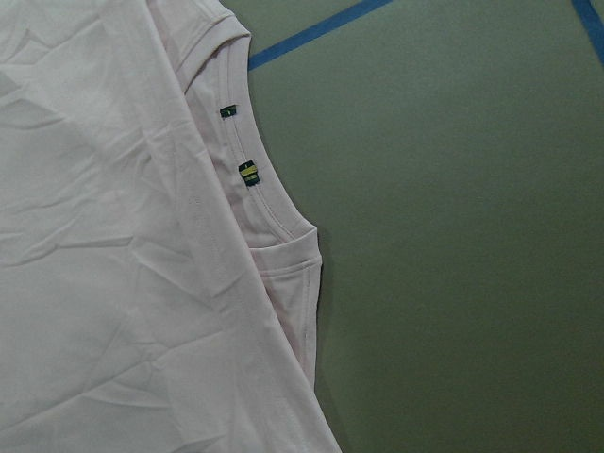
> Find the depth of the surface at (262, 179). I need it in millimeters. No need to be exact.
311 mm
> The surface at (575, 24) from the surface at (423, 250), distance? I need it in millimeters. No need to be exact.
166 mm
> Out of the surface at (575, 24) and the surface at (254, 28), which one is the farther away?
The surface at (254, 28)
> The surface at (254, 28) and the surface at (191, 402): distance? I need it in millimeters. No need to be exact.
277 mm
